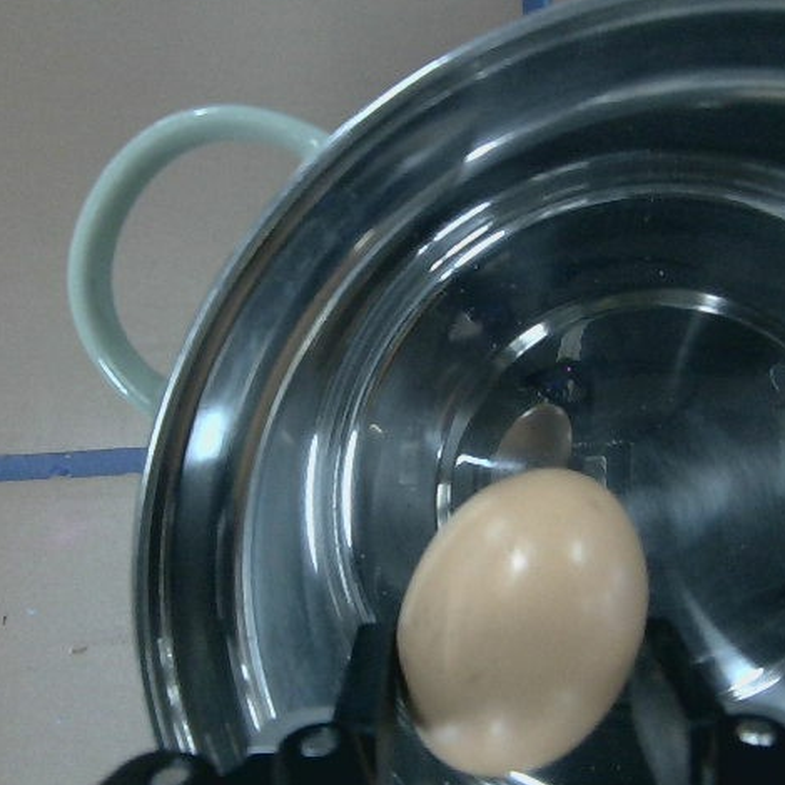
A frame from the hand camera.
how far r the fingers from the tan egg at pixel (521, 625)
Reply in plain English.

The tan egg at pixel (521, 625) is located 21 mm from the end effector's fingertips.

